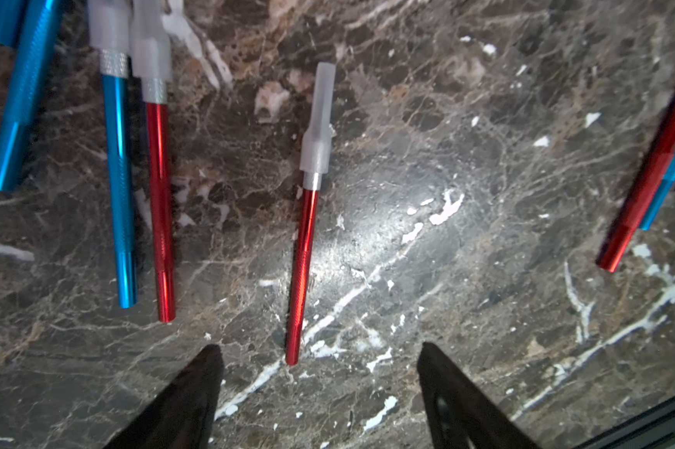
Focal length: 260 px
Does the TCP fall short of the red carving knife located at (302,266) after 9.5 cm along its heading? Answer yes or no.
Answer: No.
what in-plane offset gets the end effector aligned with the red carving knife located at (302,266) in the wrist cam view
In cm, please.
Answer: Left by 0.8 cm, then up by 0.7 cm.
